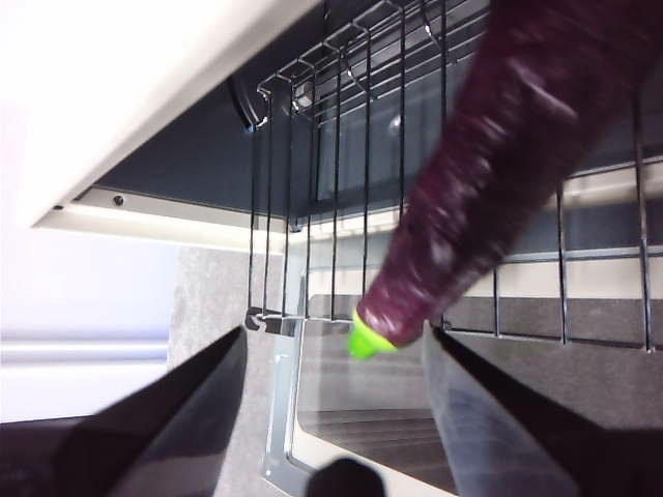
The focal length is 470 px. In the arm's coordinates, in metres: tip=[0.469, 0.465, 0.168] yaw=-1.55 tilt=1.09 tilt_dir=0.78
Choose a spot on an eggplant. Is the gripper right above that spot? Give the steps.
Eggplant: pixel (497, 175)
Where the gripper would land: (576, 366)
Offset right in the picture ~ 0.040 m (measured parallel to the ground, though from here the point appears left of the landing spot)
Offset up in the picture ~ 0.044 m
Picture right, in the arm's axes = (cos(yaw), sin(yaw)) = (cos(-1.55), sin(-1.55)) = (0.021, -1.000)
Picture up, in the arm's axes = (-sin(yaw), cos(yaw)) = (1.000, 0.021)
Move = offset right * picture right + offset up * picture up = 0.040 * (0.021, -1.000) + 0.044 * (1.000, 0.021) = (0.045, -0.039) m
Goal = tip + move = (0.469, 0.465) + (0.045, -0.039) = (0.514, 0.426) m
Distance to move = sqrt(0.045**2 + (-0.039)**2) = 0.060 m
Lined up (within 0.02 m)? 0.060 >= 0.02, so no
